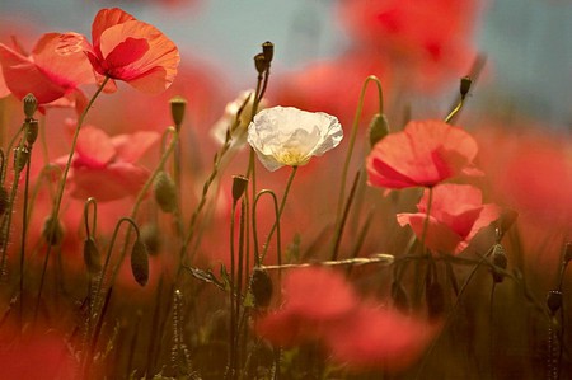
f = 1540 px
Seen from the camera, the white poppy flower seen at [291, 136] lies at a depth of 84.9 centimetres.
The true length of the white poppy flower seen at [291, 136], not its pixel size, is 5.2 centimetres.
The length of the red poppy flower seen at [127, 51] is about 6.1 centimetres.
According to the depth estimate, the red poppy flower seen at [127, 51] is 82.3 centimetres from the camera.
